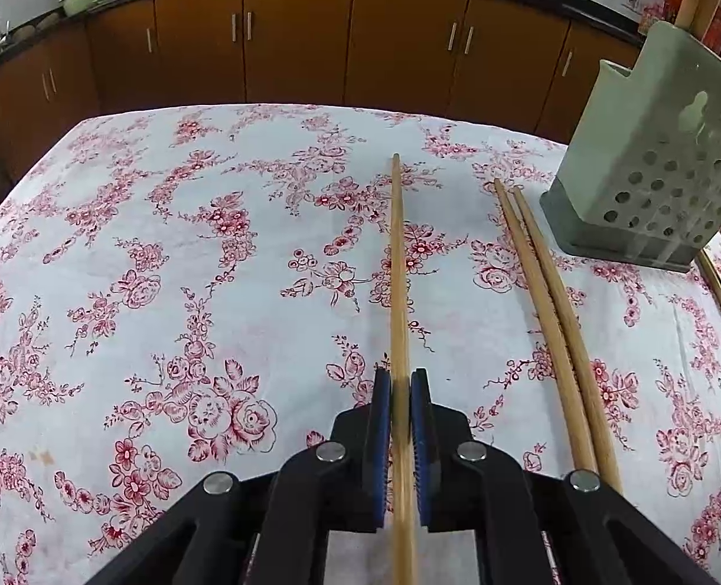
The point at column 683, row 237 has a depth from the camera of 166mm.
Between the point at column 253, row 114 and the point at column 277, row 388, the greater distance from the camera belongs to the point at column 253, row 114.
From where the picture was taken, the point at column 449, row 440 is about 78mm away.
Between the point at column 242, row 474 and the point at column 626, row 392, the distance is 164mm.
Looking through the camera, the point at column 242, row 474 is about 107mm away.
